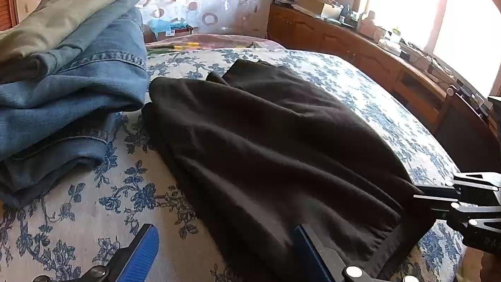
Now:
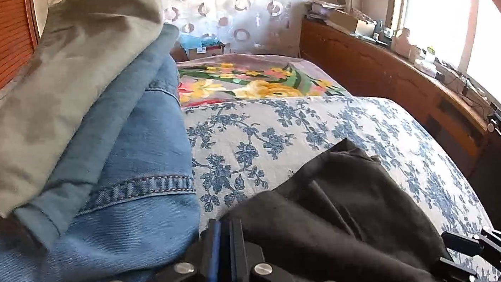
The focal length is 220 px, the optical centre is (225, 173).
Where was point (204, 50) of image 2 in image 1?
[173, 33]
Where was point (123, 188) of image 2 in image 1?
[99, 55]
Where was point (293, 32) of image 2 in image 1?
[261, 16]
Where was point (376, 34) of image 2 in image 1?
[342, 17]
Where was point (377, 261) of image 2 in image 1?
[293, 117]
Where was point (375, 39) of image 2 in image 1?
[341, 22]
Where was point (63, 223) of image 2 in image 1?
[60, 62]
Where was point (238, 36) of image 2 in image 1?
[206, 19]
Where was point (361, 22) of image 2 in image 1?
[327, 5]
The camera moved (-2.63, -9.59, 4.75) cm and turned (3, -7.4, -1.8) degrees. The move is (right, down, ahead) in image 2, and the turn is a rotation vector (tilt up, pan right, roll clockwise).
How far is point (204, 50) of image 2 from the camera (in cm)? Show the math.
Match in image 1: (173, 33)
Lens distortion: too large to triangulate
Depth ≈ 159.1 cm
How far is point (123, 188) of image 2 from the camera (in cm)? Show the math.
Match in image 1: (99, 55)
Lens distortion: too large to triangulate
Depth ≈ 10.3 cm
